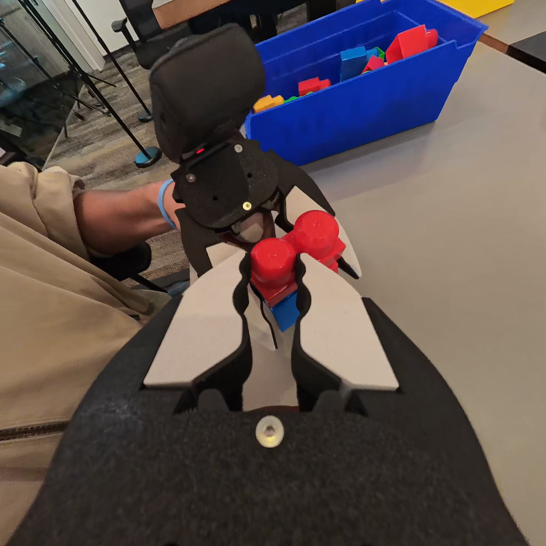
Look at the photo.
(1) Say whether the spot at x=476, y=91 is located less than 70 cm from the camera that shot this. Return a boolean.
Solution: True
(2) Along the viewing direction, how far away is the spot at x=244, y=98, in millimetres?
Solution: Roughly 92 mm.
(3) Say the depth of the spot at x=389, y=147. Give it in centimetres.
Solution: Roughly 34.6 cm.
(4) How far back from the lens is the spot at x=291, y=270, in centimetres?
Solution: Roughly 13.4 cm.
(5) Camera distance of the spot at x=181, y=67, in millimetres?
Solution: Roughly 81 mm.
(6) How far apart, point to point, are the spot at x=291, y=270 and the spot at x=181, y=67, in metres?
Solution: Roughly 0.099 m.
